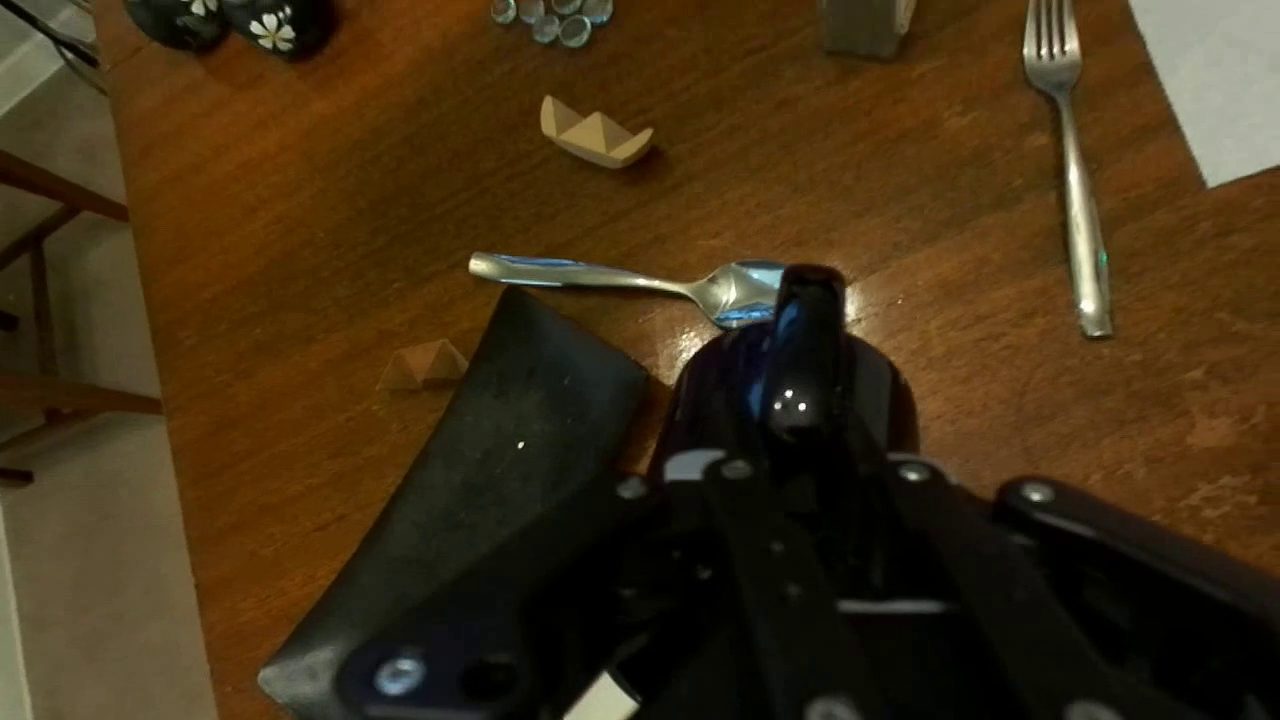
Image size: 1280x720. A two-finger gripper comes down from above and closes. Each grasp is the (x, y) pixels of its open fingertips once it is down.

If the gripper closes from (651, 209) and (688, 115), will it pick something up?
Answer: No

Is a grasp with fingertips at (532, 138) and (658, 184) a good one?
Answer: No

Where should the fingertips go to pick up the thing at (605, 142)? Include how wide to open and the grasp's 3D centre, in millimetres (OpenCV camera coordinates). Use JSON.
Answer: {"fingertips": [[584, 178], [617, 111]], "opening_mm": 45, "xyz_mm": [-26, -128, 433]}

